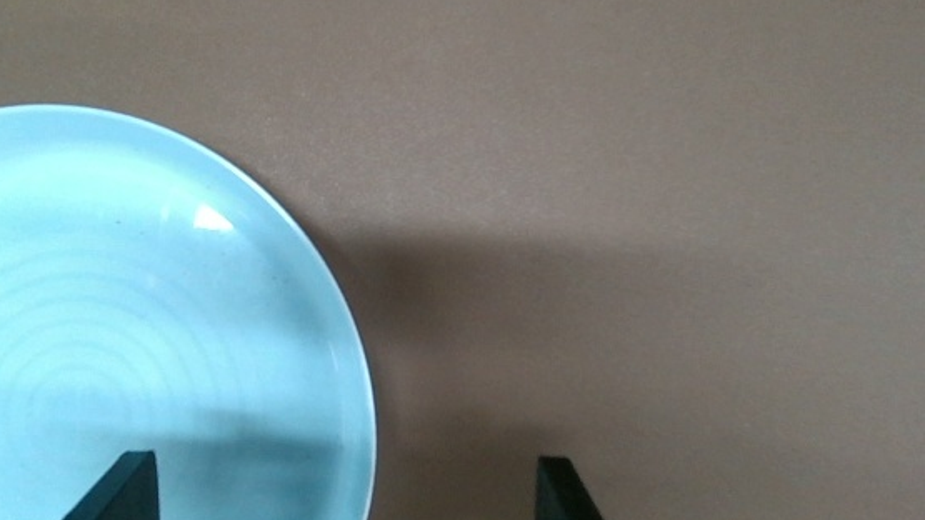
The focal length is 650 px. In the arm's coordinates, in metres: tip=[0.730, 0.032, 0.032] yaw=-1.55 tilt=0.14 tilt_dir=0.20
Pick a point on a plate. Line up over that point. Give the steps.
Plate: at (85, 292)
Where the gripper would land: (360, 443)
Error right in the picture: about -0.084 m
Error up in the picture: about 0.045 m
Picture right, in the arm's axes = (cos(yaw), sin(yaw)) = (cos(-1.55), sin(-1.55)) = (0.021, -1.000)
Picture up, in the arm's axes = (-sin(yaw), cos(yaw)) = (1.000, 0.021)
Move = error right * picture right + error up * picture up = -0.084 * (0.021, -1.000) + 0.045 * (1.000, 0.021) = (0.043, 0.085) m
Goal = tip + move = (0.730, 0.032) + (0.043, 0.085) = (0.773, 0.117) m
Distance to move = sqrt(0.043^2 + 0.085^2) = 0.095 m
Lined up to begin with (within 0.02 m)? 0.095 >= 0.02, so no
